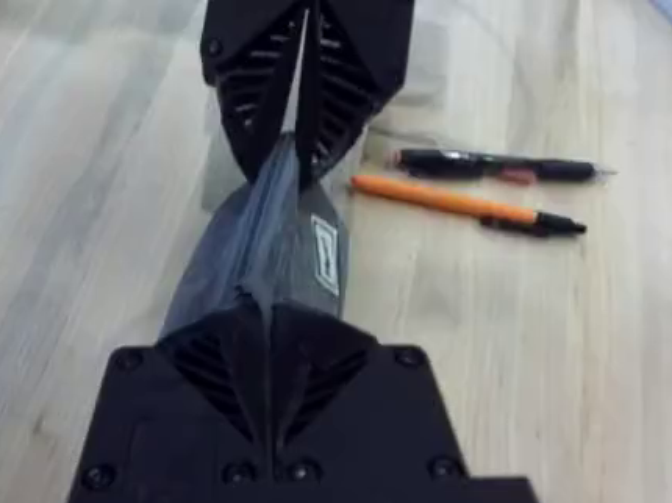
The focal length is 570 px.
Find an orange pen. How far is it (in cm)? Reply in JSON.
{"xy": [505, 217], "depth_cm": 34.5}
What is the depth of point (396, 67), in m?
0.238
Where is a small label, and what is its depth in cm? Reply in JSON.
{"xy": [325, 233], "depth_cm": 26.3}
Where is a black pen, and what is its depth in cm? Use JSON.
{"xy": [430, 163], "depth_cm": 35.4}
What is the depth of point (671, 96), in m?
0.414
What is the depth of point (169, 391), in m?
0.135
